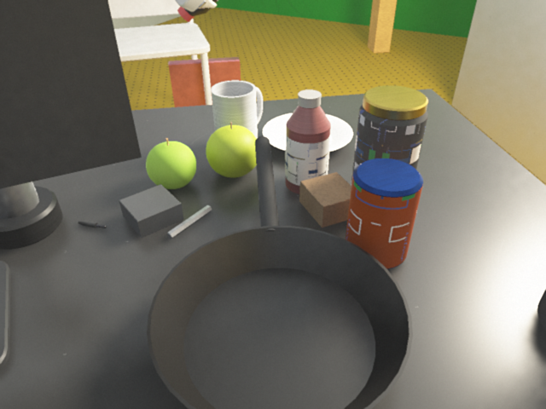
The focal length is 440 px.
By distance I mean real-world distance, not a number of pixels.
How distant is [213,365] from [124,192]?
0.33 metres

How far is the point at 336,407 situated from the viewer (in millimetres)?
373

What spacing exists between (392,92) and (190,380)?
0.41m

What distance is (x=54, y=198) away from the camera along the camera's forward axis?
0.57 m

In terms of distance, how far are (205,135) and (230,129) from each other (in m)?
0.16

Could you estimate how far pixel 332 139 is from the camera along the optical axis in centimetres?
76.1

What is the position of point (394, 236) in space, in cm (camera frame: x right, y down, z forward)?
(13.1, 3.5, 47.7)

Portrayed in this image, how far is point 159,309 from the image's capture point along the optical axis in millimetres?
417

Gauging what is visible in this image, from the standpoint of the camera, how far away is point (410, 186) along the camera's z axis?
45.3cm

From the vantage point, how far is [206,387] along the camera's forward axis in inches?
15.34

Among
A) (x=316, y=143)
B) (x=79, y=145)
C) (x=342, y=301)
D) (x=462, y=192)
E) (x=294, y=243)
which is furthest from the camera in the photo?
(x=462, y=192)

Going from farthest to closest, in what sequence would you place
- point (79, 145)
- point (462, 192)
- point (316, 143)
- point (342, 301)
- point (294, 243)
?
point (462, 192) → point (316, 143) → point (294, 243) → point (342, 301) → point (79, 145)

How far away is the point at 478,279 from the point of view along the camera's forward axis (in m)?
0.50

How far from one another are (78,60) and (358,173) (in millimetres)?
288

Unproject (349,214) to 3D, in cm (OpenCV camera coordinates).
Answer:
(8.7, 1.1, 50.2)

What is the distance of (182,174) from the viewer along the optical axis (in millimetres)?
616

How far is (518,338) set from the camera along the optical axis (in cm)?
43.2

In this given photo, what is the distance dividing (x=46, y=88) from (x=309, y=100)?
311 millimetres

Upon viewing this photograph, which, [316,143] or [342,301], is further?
[316,143]

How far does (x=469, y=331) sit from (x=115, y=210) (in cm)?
46.0

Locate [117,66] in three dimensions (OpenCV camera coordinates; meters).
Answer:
(-0.134, -0.119, 0.380)

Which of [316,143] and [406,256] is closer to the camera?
[406,256]
